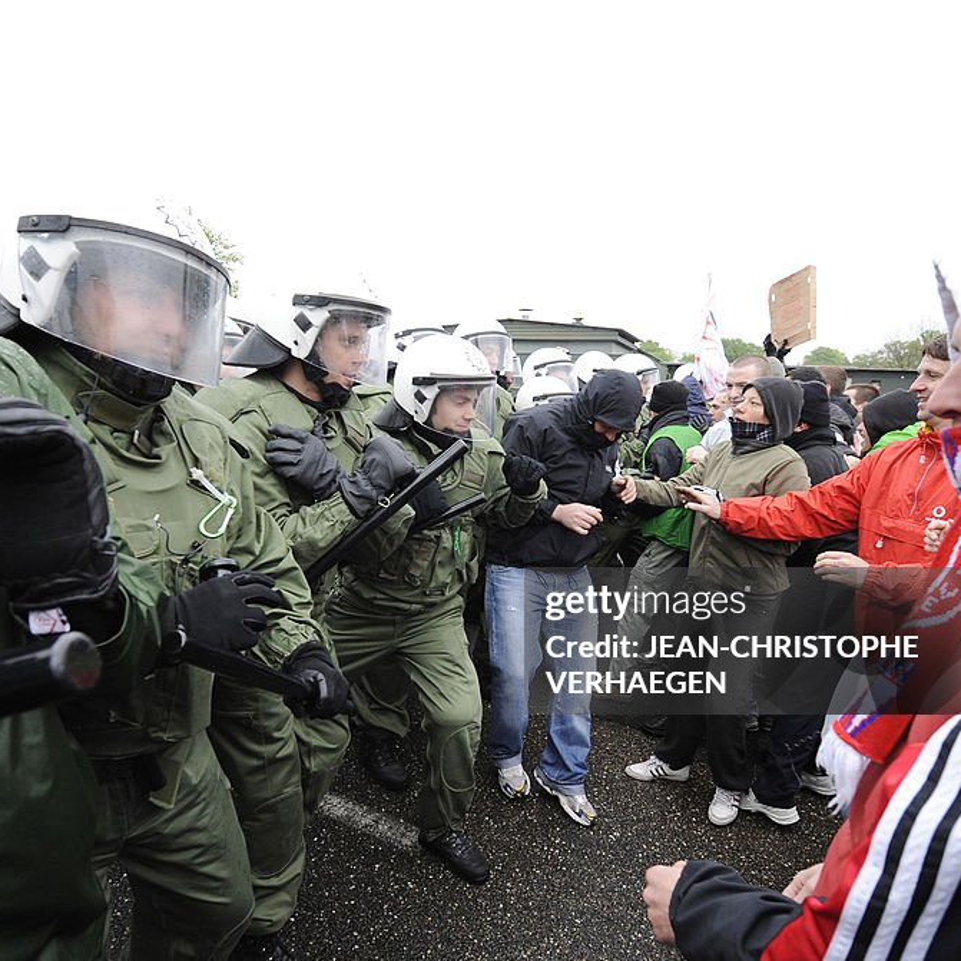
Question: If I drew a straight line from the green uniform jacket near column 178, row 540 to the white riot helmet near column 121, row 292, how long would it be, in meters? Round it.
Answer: 0.39 m

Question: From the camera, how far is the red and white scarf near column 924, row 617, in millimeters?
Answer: 964 mm

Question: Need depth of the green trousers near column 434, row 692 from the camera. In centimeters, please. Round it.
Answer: 184 cm

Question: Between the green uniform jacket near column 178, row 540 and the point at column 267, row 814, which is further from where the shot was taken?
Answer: the point at column 267, row 814

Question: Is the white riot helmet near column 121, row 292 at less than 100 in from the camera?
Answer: yep

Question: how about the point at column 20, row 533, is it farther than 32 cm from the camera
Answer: yep

